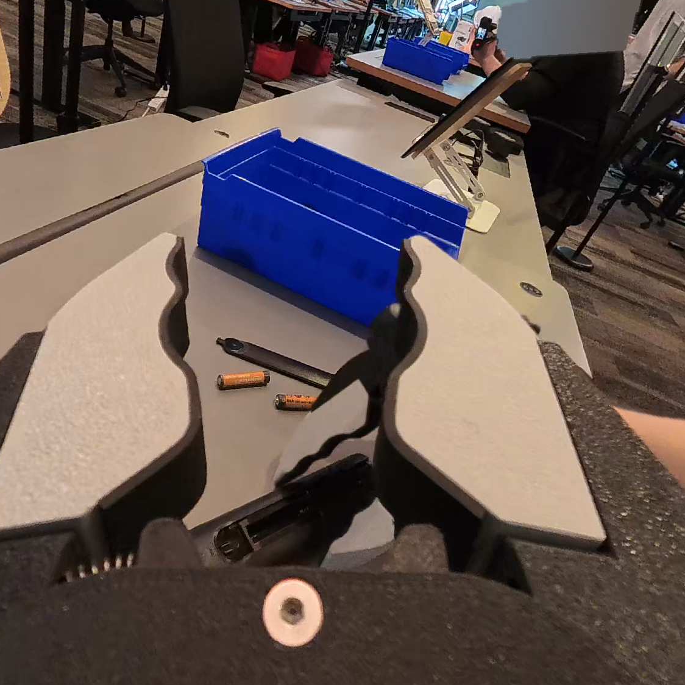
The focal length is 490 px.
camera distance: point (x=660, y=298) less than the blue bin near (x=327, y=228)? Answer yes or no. no
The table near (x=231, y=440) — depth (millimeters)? roughly 362 millimeters
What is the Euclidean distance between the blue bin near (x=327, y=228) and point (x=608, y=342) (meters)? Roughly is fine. roughly 2.32 meters
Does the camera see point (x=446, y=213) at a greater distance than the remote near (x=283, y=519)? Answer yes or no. yes
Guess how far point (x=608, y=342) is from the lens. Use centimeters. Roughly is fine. roughly 243 centimeters
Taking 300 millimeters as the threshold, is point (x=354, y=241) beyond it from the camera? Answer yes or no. yes
